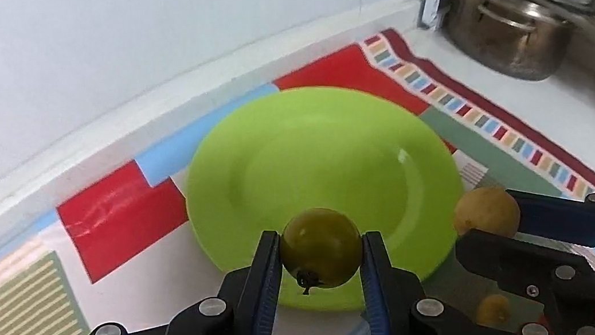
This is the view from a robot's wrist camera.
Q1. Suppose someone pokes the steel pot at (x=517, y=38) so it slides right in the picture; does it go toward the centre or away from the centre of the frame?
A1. away from the centre

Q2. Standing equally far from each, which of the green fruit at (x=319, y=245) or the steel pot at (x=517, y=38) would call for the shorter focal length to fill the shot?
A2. the steel pot

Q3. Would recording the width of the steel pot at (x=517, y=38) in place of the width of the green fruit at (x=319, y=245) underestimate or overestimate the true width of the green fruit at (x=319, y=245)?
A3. overestimate

